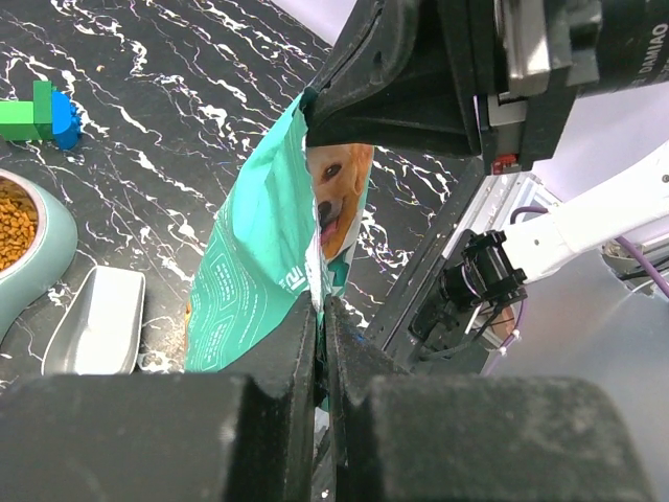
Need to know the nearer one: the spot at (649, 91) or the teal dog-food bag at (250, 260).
The teal dog-food bag at (250, 260).
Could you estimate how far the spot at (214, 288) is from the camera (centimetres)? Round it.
Roughly 26 centimetres.
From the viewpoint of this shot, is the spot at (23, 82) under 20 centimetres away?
No.
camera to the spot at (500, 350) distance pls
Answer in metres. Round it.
Roughly 0.57 metres.
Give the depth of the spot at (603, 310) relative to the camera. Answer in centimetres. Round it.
Roughly 66 centimetres.
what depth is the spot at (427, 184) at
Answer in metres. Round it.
Roughly 0.65 metres.
